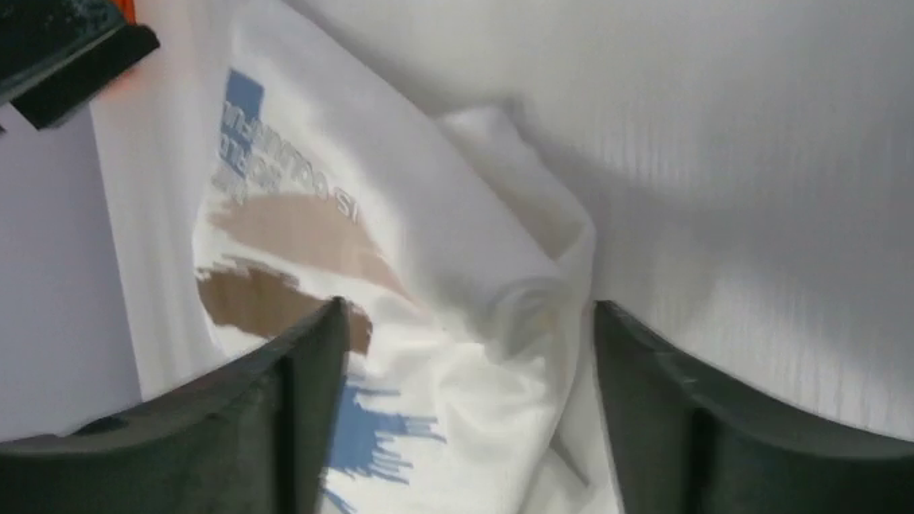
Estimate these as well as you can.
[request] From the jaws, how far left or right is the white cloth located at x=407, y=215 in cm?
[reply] 2.2 cm to the left
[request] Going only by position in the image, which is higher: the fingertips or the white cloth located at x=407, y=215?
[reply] the white cloth located at x=407, y=215
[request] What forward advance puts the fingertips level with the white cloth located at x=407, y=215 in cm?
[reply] about 5.2 cm
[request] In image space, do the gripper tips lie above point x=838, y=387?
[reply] yes
